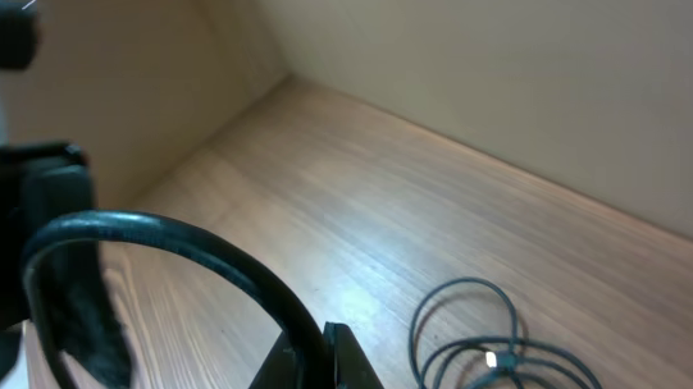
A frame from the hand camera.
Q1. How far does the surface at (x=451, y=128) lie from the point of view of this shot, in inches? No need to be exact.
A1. 27

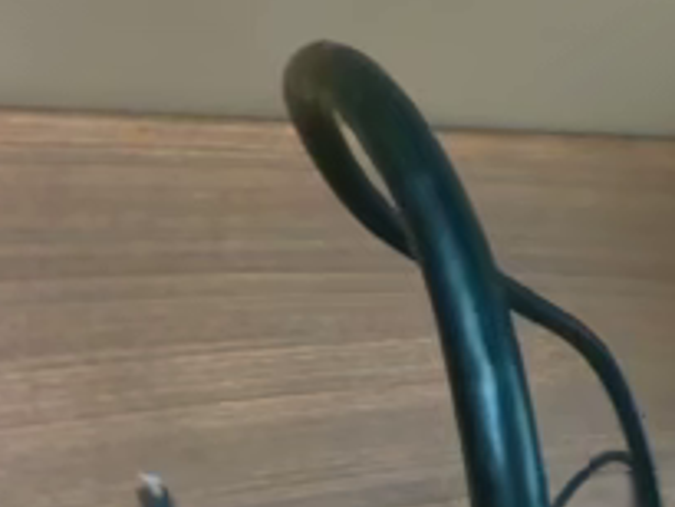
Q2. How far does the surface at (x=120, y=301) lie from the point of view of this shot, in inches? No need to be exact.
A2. 21

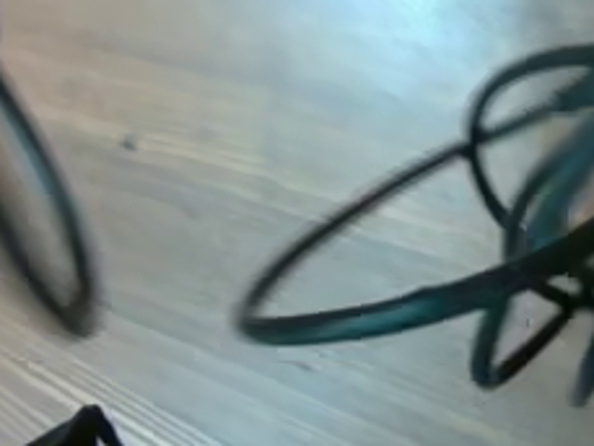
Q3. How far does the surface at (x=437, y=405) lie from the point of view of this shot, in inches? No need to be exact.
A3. 13

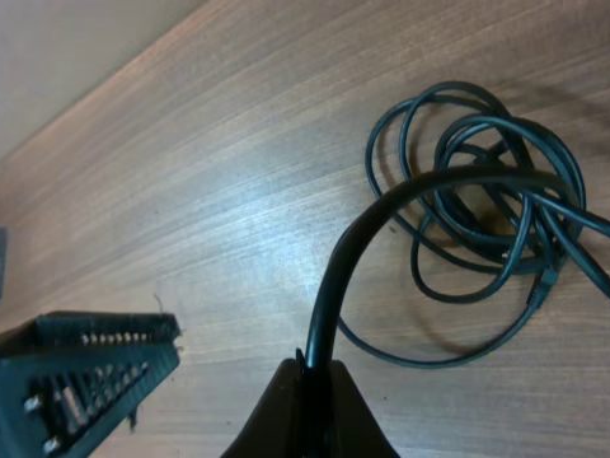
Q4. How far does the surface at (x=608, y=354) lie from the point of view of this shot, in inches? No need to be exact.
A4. 10

